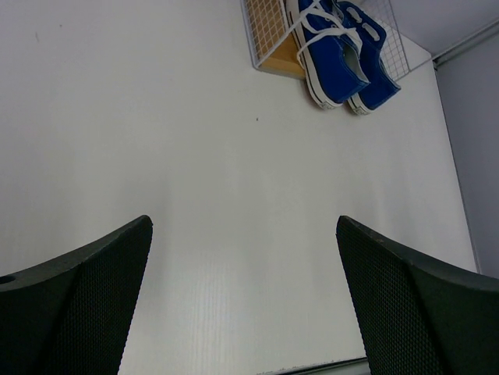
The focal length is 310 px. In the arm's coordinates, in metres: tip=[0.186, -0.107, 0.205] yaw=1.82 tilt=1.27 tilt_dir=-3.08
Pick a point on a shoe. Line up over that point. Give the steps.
Shoe: at (330, 47)
Going straight down, the gripper lands at: (145, 262)
Error right in the image ≈ 0.221 m
Error up in the image ≈ 0.322 m
Image right, in the arm's axes = (cos(yaw), sin(yaw)) = (cos(1.82), sin(1.82)) = (-0.247, 0.969)
Image up, in the arm's axes = (-sin(yaw), cos(yaw)) = (-0.969, -0.247)
Move = error right × image right + error up × image up = 0.221 × (-0.247, 0.969) + 0.322 × (-0.969, -0.247) = (-0.367, 0.135) m
Goal = tip + move = (0.186, -0.107) + (-0.367, 0.135) = (-0.181, 0.028) m
Distance to move = √((-0.367)² + 0.135²) = 0.391 m
Already lined up (within 0.02 m)? 0.391 ≥ 0.02, so no
